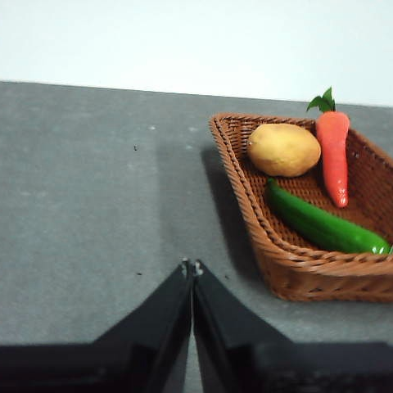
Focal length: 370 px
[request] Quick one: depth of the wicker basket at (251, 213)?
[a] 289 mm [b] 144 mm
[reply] [a] 289 mm
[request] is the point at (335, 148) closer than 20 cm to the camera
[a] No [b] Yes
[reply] [a] No
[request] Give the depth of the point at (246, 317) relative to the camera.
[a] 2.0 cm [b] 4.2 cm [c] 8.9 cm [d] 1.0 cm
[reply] [c] 8.9 cm
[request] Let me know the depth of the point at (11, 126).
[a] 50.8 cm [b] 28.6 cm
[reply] [a] 50.8 cm
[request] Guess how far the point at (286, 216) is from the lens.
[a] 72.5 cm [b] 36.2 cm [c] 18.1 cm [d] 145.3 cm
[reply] [b] 36.2 cm
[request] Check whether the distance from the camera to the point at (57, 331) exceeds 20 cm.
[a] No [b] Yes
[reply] [b] Yes
